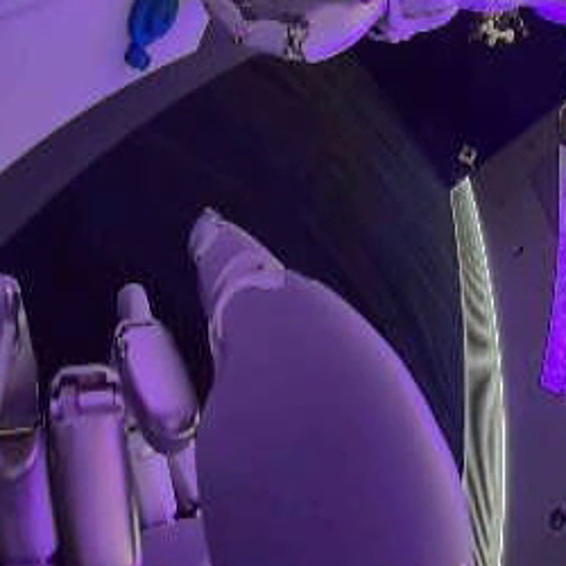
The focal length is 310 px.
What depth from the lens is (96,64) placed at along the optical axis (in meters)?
0.21

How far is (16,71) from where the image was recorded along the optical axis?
13.3 centimetres

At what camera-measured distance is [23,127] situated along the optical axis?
0.17m

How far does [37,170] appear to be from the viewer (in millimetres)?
226

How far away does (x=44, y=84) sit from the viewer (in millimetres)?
166

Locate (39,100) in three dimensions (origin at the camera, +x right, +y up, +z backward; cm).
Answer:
(-17.7, 12.1, -17.0)

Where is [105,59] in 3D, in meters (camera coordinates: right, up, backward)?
(-0.150, 0.169, -0.220)

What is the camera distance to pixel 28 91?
15.4cm

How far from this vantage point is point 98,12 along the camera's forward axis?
17.4 cm

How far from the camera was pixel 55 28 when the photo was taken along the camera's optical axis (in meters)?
0.14

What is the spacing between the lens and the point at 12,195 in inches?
8.11
